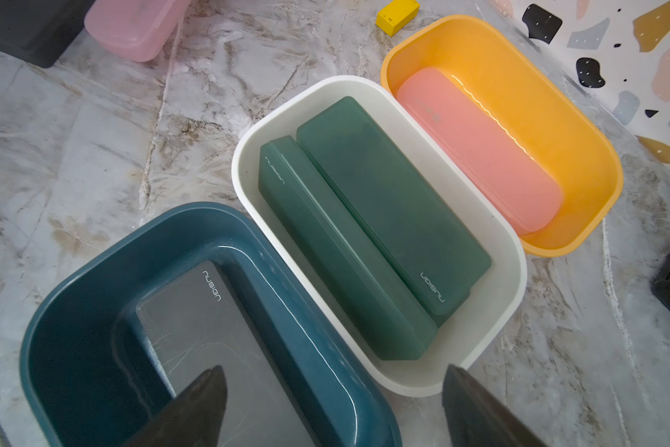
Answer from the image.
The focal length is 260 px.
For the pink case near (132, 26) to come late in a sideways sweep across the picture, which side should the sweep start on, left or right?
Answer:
right
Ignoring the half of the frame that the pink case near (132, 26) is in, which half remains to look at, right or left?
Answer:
right
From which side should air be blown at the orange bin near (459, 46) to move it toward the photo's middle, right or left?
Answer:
right
